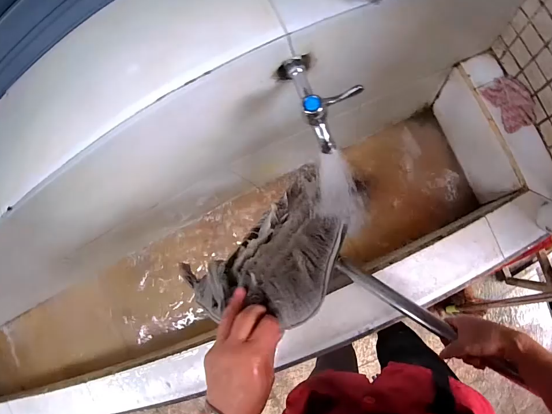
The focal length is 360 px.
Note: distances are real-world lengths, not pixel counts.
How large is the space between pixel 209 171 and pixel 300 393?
417mm

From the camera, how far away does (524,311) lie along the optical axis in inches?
45.05

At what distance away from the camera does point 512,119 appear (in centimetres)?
52.2

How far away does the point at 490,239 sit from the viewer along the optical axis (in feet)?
1.709

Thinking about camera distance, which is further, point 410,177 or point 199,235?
point 199,235

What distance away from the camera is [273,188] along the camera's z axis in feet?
2.842

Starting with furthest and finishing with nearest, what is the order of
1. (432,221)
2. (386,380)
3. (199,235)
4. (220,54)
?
(199,235) → (432,221) → (386,380) → (220,54)

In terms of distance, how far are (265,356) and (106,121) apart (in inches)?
11.94

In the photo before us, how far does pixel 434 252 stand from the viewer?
0.544 meters

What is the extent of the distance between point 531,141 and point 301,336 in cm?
53.8

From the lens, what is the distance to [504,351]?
361mm

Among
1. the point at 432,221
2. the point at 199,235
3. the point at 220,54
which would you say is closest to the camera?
the point at 220,54

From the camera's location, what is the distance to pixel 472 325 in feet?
1.334

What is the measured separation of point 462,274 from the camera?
527 mm

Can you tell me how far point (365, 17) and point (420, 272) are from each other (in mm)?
404

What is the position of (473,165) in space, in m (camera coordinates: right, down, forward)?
(0.435, -0.091, 0.695)

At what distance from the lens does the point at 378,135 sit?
0.801m

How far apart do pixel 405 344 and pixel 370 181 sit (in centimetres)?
41.5

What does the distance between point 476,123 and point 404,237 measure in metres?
0.321

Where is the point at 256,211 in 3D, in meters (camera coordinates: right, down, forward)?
(-0.049, 0.011, 0.865)

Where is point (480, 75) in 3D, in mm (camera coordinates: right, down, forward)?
(377, -251, 553)

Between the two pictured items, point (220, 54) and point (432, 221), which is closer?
point (220, 54)
